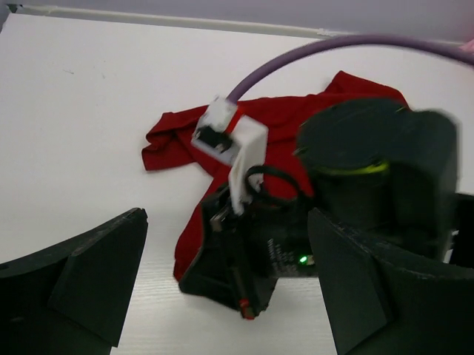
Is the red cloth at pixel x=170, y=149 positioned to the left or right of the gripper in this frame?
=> I'd say left.
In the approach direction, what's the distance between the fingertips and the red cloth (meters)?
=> Approximately 0.224 m.
